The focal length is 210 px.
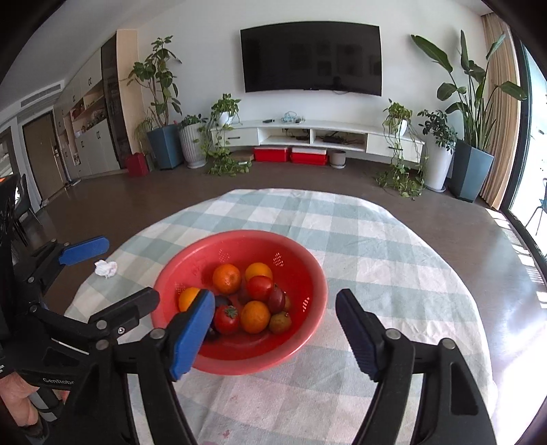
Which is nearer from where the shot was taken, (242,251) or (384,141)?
(242,251)

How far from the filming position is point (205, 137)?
1.97 metres

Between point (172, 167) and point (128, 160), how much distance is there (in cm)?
70.8

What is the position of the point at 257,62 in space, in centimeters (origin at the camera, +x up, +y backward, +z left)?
(174.5, -154.5, 17.0)

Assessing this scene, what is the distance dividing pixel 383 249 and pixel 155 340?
0.35 meters

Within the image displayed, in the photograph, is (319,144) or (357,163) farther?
(357,163)

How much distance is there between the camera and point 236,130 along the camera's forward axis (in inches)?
71.53

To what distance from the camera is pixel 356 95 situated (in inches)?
61.50

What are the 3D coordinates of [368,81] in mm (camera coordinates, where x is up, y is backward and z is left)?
(1438, -1389, -871)

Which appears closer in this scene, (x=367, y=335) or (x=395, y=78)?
(x=367, y=335)

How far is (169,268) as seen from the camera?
0.24m

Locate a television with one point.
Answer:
(311, 56)

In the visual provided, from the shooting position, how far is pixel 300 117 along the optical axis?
1.88 meters

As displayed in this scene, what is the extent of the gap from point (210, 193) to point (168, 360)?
168.9 centimetres

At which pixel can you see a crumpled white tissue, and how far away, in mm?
(106, 268), 291 mm

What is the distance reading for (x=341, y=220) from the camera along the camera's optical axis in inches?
15.79

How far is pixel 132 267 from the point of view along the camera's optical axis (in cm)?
31.5

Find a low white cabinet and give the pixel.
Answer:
[307, 135]

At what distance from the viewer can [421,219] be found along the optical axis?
120.8 centimetres

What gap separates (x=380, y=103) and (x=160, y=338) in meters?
2.24
